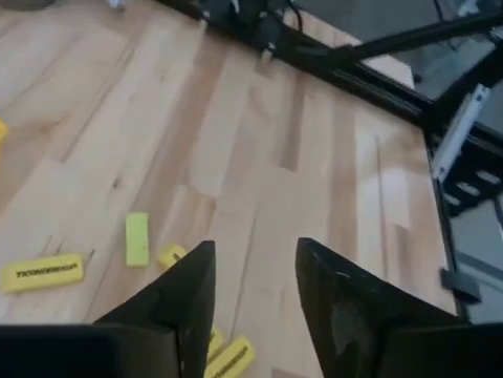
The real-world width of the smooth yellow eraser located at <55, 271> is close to 24mm.
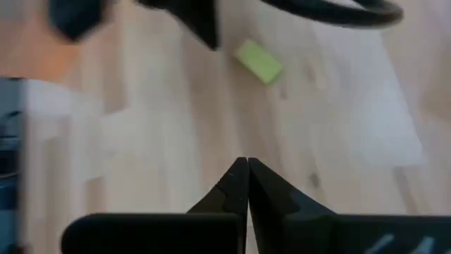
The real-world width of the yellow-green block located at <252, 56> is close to 23mm.
